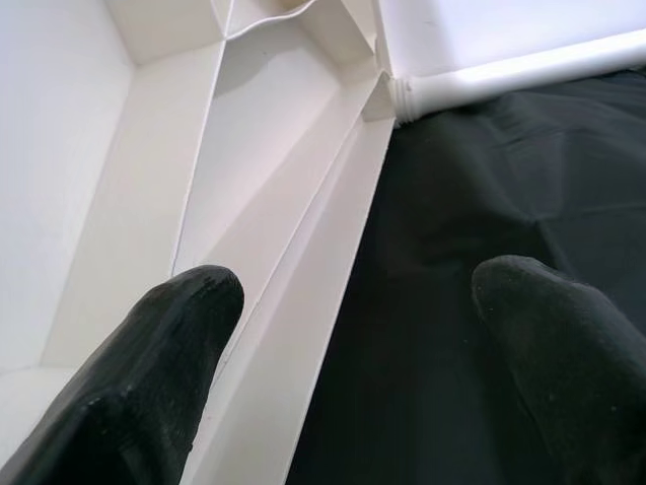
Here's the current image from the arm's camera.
Comparing the point at <78, 239> and the point at <520, 370>, the more distant object is the point at <78, 239>.
Of the point at <121, 110> and the point at <484, 292>, the more distant from the viewpoint is the point at <121, 110>.
From the camera's viewpoint, the farther of the point at <192, 414> and the point at <477, 286> is the point at <477, 286>.
The point at <561, 284> is at a depth of 3 inches.
The vector from the point at <477, 286> to the point at <520, 370> has a length of 1 inch.
The estimated distance from the point at <561, 284> to the point at <121, 110> is 7 inches.
